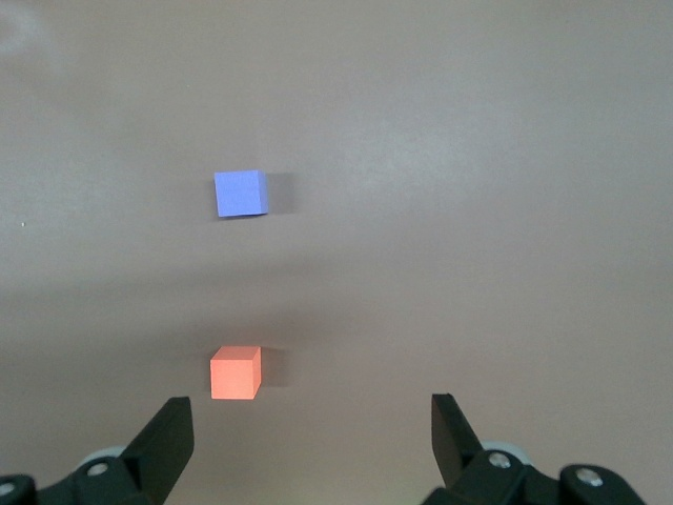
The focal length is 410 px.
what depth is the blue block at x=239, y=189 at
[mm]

Estimated at 552mm.

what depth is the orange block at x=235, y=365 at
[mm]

Estimated at 592mm.

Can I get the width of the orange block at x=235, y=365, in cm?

7.1cm wide.

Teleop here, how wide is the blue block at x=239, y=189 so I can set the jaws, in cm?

About 6.6cm.

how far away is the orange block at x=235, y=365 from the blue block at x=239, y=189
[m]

Roughly 0.253m.

